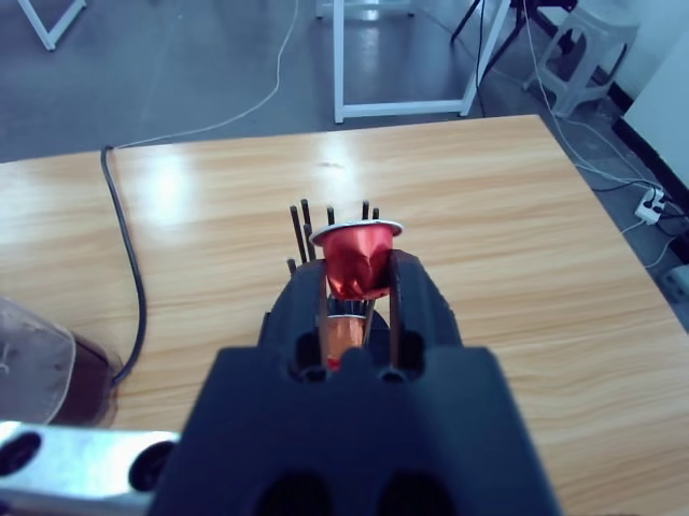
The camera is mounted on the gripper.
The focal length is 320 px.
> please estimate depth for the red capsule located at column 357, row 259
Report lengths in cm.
11.9 centimetres or so.
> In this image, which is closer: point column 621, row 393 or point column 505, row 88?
That's point column 621, row 393.
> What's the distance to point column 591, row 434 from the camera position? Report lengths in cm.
Depth: 30.6 centimetres.
